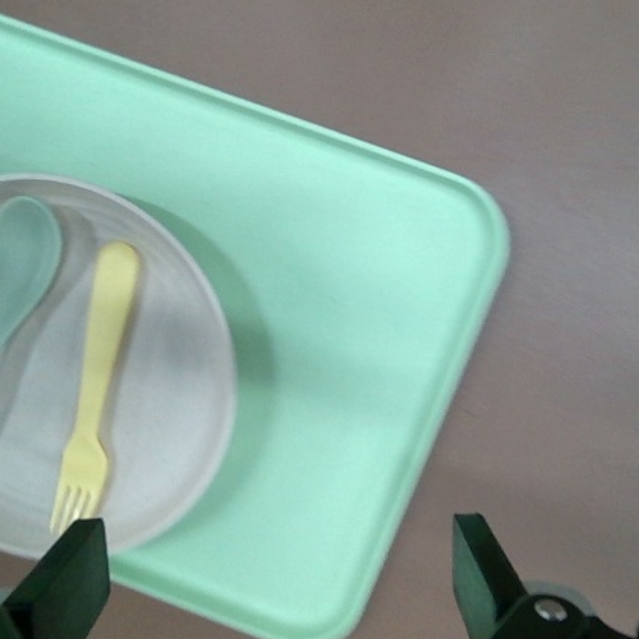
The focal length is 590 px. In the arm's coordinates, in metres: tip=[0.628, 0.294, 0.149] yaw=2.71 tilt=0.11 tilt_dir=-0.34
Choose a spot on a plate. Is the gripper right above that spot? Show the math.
Plate: at (172, 391)
Going straight down, the gripper lands at: (328, 394)
Offset right in the picture ≈ -0.083 m
Offset up in the picture ≈ 0.000 m
Picture right, in the arm's axes = (cos(yaw), sin(yaw)) = (cos(2.71), sin(2.71)) = (-0.908, 0.418)
Picture up, in the arm's axes = (-sin(yaw), cos(yaw)) = (-0.418, -0.908)
Move = offset right × picture right + offset up × picture up = -0.083 × (-0.908, 0.418) + 0.000 × (-0.418, -0.908) = (0.075, -0.035) m
New position = tip + move = (0.628, 0.294) + (0.075, -0.035) = (0.703, 0.259) m
Distance to move = √(0.075² + (-0.035)²) = 0.083 m
Lined up (within 0.02 m)? 0.083 ≥ 0.02, so no
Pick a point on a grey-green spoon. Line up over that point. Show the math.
Grey-green spoon: at (28, 239)
Going straight down, the gripper lands at: (328, 394)
Offset right in the picture ≈ -0.153 m
Offset up in the picture ≈ 0.081 m
Picture right, in the arm's axes = (cos(yaw), sin(yaw)) = (cos(2.71), sin(2.71)) = (-0.908, 0.418)
Picture up, in the arm's axes = (-sin(yaw), cos(yaw)) = (-0.418, -0.908)
Move = offset right × picture right + offset up × picture up = -0.153 × (-0.908, 0.418) + 0.081 × (-0.418, -0.908) = (0.105, -0.138) m
New position = tip + move = (0.628, 0.294) + (0.105, -0.138) = (0.733, 0.156) m
Distance to move = √(0.105² + (-0.138)²) = 0.173 m
Lined up before moving (within 0.02 m)? 0.173 ≥ 0.02, so no
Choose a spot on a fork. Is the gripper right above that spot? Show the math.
Fork: at (84, 467)
Going straight down, the gripper lands at: (328, 394)
Offset right in the picture ≈ -0.133 m
Offset up in the picture ≈ -0.041 m
Picture right, in the arm's axes = (cos(yaw), sin(yaw)) = (cos(2.71), sin(2.71)) = (-0.908, 0.418)
Picture up, in the arm's axes = (-sin(yaw), cos(yaw)) = (-0.418, -0.908)
Move = offset right × picture right + offset up × picture up = -0.133 × (-0.908, 0.418) + (-0.041) × (-0.418, -0.908) = (0.138, -0.018) m
New position = tip + move = (0.628, 0.294) + (0.138, -0.018) = (0.766, 0.276) m
Distance to move = √(0.138² + (-0.018)²) = 0.139 m
Lined up (within 0.02 m)? 0.139 ≥ 0.02, so no
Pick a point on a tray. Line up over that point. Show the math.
Tray: at (352, 257)
Going straight down, the gripper lands at: (328, 394)
Offset right in the picture ≈ 0.013 m
Offset up in the picture ≈ 0.071 m
Picture right, in the arm's axes = (cos(yaw), sin(yaw)) = (cos(2.71), sin(2.71)) = (-0.908, 0.418)
Picture up, in the arm's axes = (-sin(yaw), cos(yaw)) = (-0.418, -0.908)
Move = offset right × picture right + offset up × picture up = 0.013 × (-0.908, 0.418) + 0.071 × (-0.418, -0.908) = (-0.041, -0.059) m
New position = tip + move = (0.628, 0.294) + (-0.041, -0.059) = (0.587, 0.235) m
Distance to move = √((-0.041)² + (-0.059)²) = 0.072 m
Lined up before moving (within 0.02 m)? 0.072 ≥ 0.02, so no
